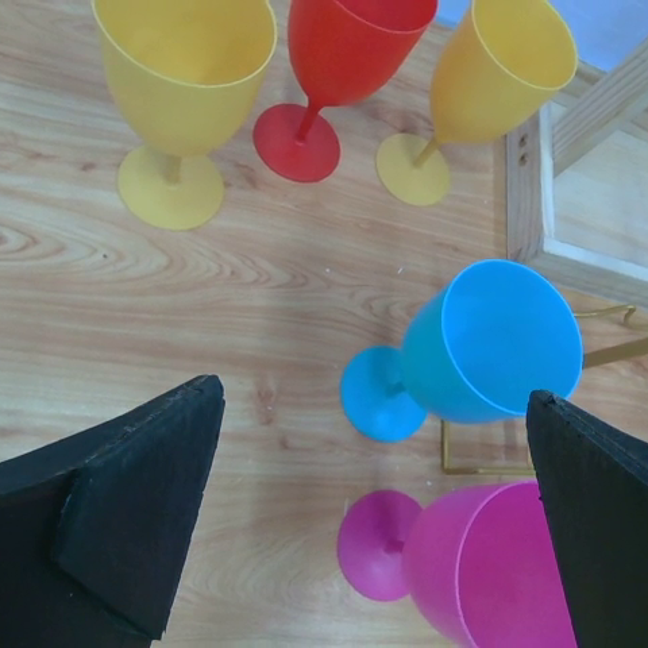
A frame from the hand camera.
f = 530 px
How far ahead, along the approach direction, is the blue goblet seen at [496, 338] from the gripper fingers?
~5.0 inches
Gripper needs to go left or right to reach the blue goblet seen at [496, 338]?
Right
